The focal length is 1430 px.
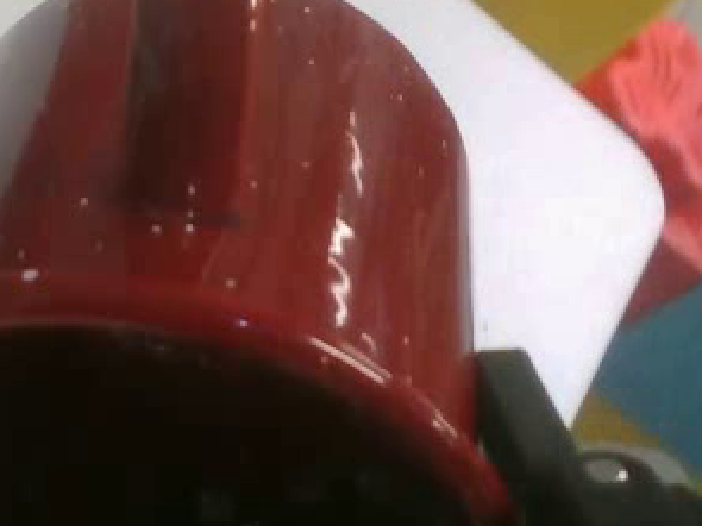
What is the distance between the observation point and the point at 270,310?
0.434ft

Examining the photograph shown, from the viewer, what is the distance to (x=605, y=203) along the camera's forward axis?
512mm

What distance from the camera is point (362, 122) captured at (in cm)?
16.8

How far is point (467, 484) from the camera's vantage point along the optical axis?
0.466ft

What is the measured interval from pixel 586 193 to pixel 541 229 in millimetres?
30

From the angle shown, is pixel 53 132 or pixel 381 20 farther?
pixel 381 20

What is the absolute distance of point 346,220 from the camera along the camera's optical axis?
5.96 inches

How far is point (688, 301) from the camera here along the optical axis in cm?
87.1

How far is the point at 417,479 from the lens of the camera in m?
0.143

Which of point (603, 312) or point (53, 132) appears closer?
point (53, 132)

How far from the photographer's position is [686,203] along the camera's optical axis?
0.857m

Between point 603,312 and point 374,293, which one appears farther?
point 603,312

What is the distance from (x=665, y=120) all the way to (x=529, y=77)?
347 millimetres

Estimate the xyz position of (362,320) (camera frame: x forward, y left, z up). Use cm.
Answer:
(14.1, -0.1, -0.6)

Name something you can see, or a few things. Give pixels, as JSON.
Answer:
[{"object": "mug", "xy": [179, 410]}]

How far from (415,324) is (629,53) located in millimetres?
736

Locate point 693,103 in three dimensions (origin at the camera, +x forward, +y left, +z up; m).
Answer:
(0.869, -0.199, 0.094)
